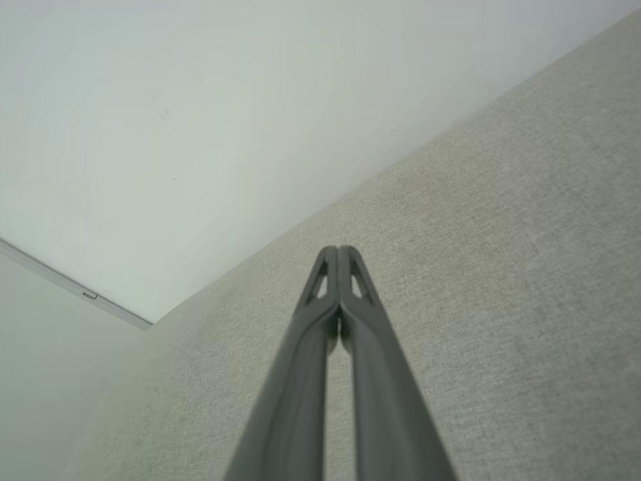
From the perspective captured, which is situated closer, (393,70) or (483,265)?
(483,265)

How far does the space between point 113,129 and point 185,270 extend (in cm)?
38.9

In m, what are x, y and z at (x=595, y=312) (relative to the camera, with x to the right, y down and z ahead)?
(0.134, 0.035, 0.151)

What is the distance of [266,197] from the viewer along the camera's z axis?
27.78 inches

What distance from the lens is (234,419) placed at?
0.283m

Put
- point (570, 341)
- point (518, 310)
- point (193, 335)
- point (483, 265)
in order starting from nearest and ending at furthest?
point (570, 341) → point (518, 310) → point (483, 265) → point (193, 335)

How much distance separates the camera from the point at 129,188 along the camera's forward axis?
0.733 m

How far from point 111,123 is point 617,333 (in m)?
0.780

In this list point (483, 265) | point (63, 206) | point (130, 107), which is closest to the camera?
point (483, 265)

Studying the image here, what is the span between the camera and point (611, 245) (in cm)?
16.4

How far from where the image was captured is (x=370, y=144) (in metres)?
0.602

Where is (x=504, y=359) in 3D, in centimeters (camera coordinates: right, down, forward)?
(9.6, 6.2, 16.6)

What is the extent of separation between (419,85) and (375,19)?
0.121 meters

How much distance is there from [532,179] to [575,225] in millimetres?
58

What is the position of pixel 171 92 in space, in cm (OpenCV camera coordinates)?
(-26.3, -26.2, 58.4)

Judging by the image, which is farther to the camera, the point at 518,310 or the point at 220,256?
the point at 220,256

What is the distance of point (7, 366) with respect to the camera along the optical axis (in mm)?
776

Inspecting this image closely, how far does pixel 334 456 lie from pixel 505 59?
1.888ft

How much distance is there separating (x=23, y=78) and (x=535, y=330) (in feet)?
2.830

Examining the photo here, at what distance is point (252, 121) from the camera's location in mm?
601

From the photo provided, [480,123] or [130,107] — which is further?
[130,107]

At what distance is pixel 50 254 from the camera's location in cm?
90.7

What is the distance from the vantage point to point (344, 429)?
0.668ft
